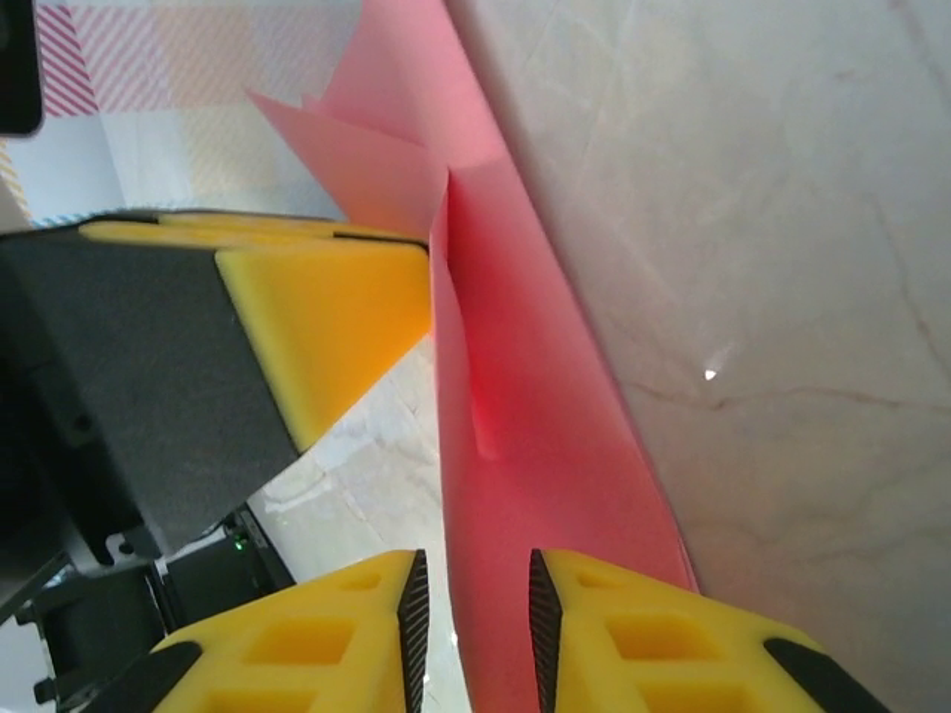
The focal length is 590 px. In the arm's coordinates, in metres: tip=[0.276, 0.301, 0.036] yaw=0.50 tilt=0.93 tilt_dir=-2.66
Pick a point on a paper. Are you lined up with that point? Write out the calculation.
Paper: pixel (520, 418)
Going straight down, the gripper lands at: (587, 514)
Gap right in the image ≈ -0.017 m
Gap up in the image ≈ 0.013 m
Image right, in the arm's axes = (cos(yaw), sin(yaw)) = (cos(0.50), sin(0.50)) = (0.878, 0.479)
Image up, in the arm's axes = (-sin(yaw), cos(yaw)) = (-0.479, 0.878)
Move = gap right × image right + gap up × image up = -0.017 × (0.878, 0.479) + 0.013 × (-0.479, 0.878) = (-0.021, 0.003) m
Goal = tip + move = (0.276, 0.301) + (-0.021, 0.003) = (0.255, 0.304) m
Length of the move = √((-0.021)² + 0.003²) = 0.021 m
Lined up (within 0.02 m)? 0.021 ≥ 0.02, so no
